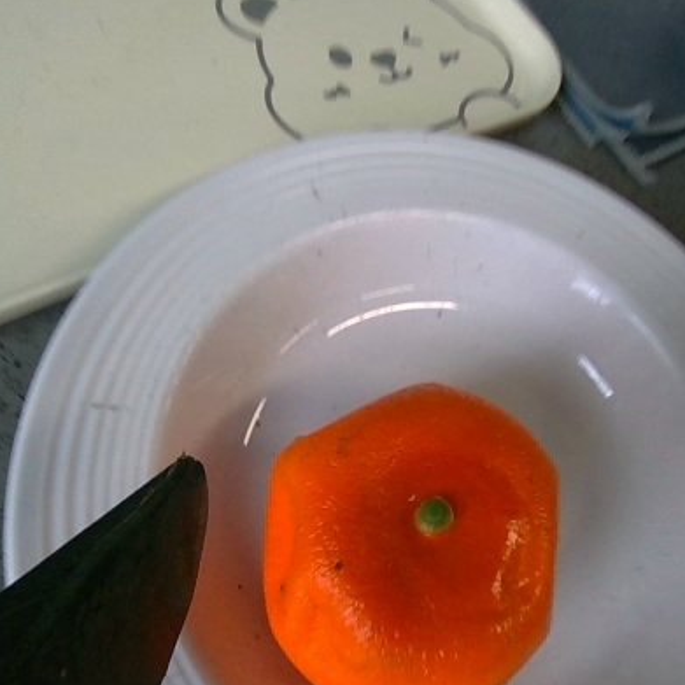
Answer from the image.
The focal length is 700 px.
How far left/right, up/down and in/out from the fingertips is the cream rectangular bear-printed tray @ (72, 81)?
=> Roughly 12.7 cm left, 2.6 cm up and 17.2 cm forward.
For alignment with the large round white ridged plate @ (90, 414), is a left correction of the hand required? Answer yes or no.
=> yes
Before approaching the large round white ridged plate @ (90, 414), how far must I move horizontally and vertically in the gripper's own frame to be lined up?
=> In the gripper frame, pointing the fingers straight at the large round white ridged plate @ (90, 414) calls for a shift of 8.3 cm left and 2.5 cm down.
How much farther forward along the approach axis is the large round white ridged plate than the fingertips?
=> Looks like 5.1 cm.
